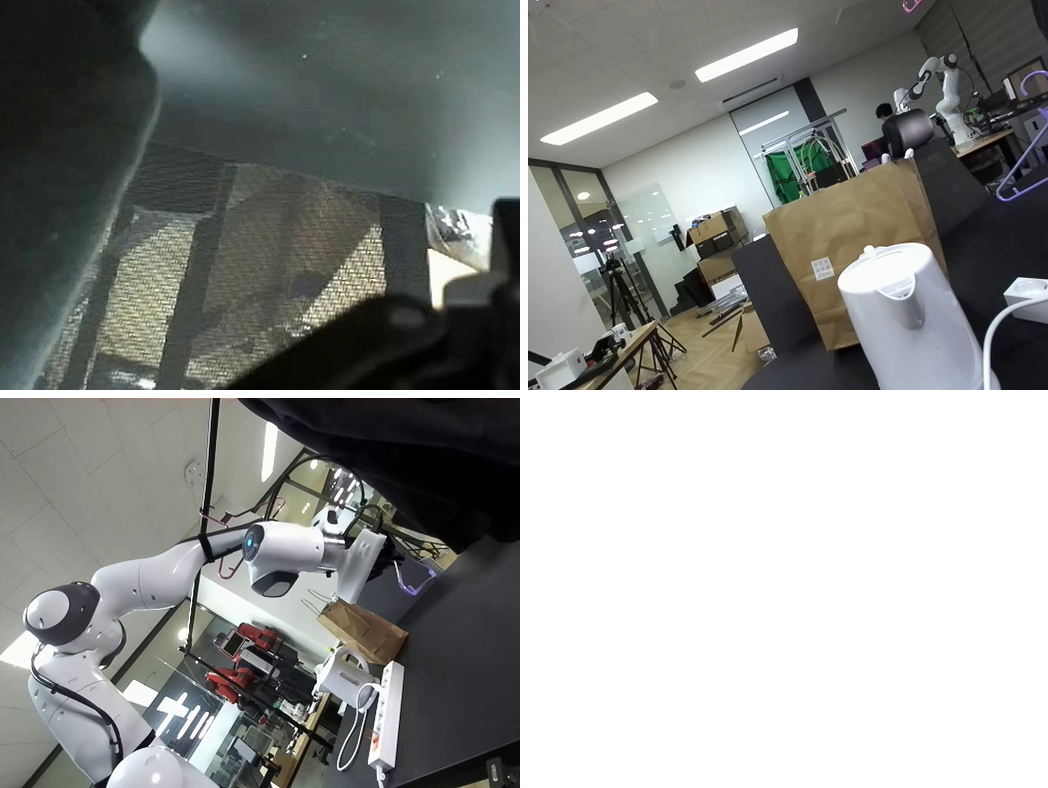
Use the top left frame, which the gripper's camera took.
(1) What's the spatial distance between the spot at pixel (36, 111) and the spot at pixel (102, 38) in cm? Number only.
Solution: 1.7
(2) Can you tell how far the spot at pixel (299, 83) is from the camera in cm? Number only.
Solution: 52.5
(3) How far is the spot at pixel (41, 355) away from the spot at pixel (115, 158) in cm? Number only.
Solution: 4.0
